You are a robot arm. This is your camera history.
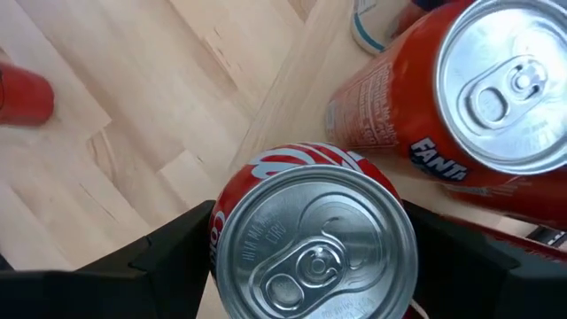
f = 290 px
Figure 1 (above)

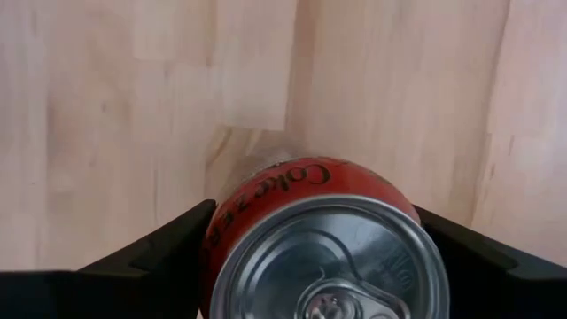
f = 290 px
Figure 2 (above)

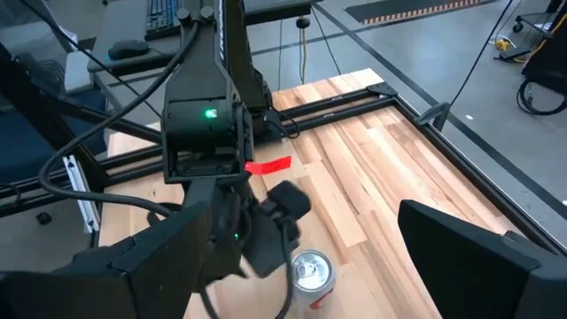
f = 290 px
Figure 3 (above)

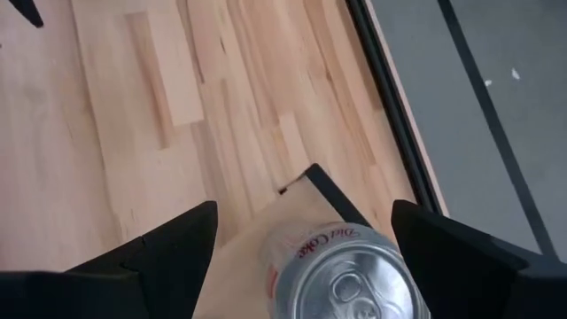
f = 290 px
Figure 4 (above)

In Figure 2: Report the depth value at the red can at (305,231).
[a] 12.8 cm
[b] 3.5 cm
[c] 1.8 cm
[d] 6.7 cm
d
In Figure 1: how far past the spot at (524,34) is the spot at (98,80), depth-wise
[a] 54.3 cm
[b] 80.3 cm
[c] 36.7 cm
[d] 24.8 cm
d
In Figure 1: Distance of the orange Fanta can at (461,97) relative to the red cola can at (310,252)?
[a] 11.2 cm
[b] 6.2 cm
b
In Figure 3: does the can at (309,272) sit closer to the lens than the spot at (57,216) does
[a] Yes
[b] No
a
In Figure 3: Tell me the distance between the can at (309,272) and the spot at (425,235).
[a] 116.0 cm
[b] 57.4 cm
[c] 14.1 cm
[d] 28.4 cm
d
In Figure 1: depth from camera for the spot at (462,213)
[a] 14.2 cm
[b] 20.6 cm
b
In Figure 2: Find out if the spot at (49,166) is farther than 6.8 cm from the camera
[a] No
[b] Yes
b
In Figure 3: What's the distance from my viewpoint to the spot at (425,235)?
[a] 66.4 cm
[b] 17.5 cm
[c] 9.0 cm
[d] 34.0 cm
c
